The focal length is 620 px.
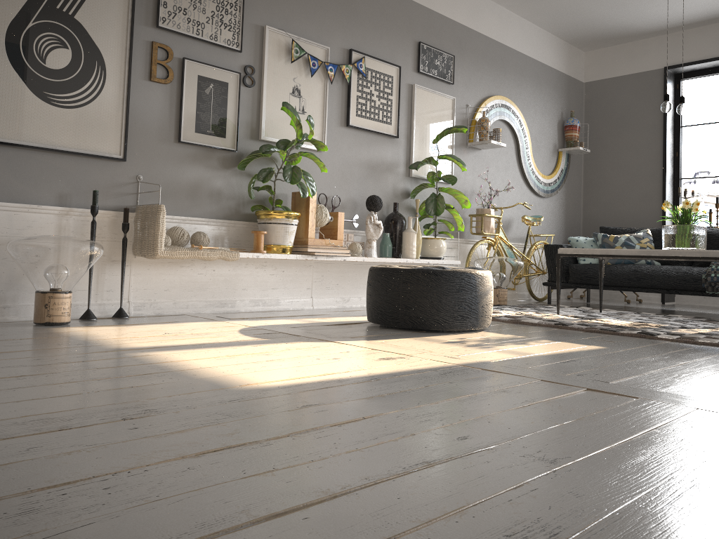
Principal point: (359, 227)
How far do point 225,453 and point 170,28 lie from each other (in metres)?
3.18

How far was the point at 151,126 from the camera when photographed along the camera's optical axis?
3.70 meters

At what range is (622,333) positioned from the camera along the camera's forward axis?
349 cm

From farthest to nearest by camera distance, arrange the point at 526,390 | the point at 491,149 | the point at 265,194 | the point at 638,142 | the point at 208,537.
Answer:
the point at 638,142
the point at 491,149
the point at 265,194
the point at 526,390
the point at 208,537

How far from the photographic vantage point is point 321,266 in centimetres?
462

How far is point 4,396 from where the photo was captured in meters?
1.57

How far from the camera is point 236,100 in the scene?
408 cm

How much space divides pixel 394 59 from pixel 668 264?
3.13 meters

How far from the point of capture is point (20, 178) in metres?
3.20

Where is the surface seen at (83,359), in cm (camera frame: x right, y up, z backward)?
(-94, -45, -213)

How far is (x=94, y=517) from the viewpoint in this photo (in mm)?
879

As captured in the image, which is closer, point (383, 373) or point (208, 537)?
point (208, 537)

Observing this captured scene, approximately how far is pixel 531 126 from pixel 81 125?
4785mm

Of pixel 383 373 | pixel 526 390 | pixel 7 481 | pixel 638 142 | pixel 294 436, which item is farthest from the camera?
pixel 638 142

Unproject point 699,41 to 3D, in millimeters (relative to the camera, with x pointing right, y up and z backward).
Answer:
(3657, 1993, -6679)

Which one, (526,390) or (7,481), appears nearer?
(7,481)

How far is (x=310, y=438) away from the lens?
51.6 inches

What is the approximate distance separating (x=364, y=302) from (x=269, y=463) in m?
3.78

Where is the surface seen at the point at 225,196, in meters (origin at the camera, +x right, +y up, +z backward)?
(-0.88, 0.20, -4.05)

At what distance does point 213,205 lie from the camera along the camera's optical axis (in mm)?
3984

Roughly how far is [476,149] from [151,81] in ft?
10.9

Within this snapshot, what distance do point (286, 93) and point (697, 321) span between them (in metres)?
3.33

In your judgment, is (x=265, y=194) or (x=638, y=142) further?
(x=638, y=142)
